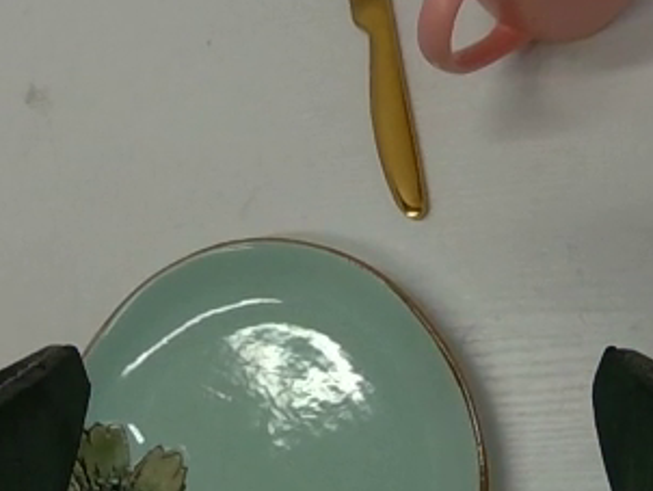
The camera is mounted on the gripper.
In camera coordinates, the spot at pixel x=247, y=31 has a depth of 423 millimeters.
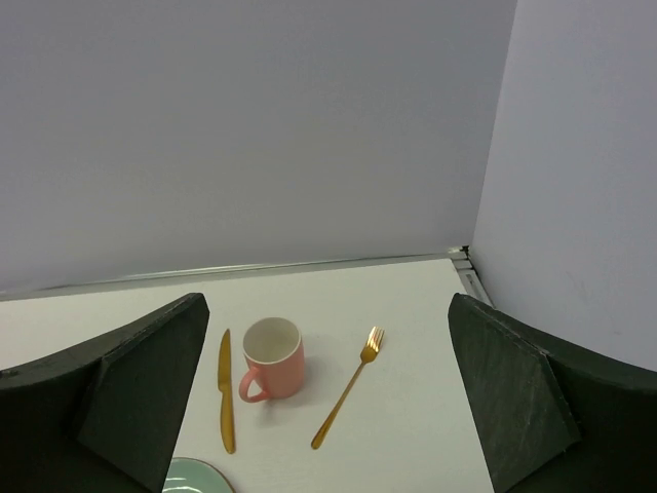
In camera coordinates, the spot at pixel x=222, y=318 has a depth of 715 millimeters.
